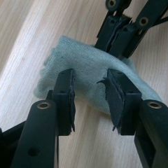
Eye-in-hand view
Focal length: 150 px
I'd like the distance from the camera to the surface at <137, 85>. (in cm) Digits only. 9.5
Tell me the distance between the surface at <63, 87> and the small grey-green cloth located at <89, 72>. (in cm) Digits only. 2.5
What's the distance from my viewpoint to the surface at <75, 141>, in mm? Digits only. 125
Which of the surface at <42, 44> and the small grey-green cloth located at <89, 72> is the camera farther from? surface at <42, 44>
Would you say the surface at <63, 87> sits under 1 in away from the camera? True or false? False.
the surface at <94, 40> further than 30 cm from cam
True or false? False.
